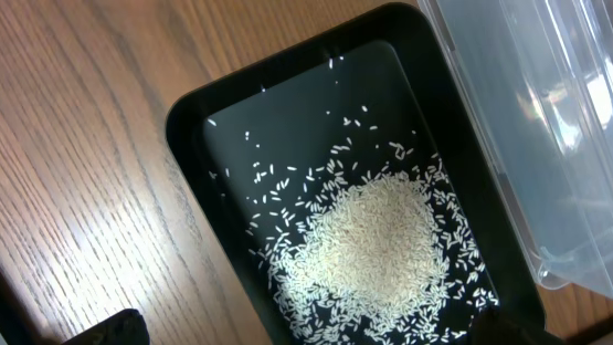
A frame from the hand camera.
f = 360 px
To be in line with the black tray at pixel column 389, row 76, the fingertips should slide 6.1 cm right.
Ignoring sideways offset, the black tray at pixel column 389, row 76 is ahead of the fingertips along the approach axis by 21.1 cm.
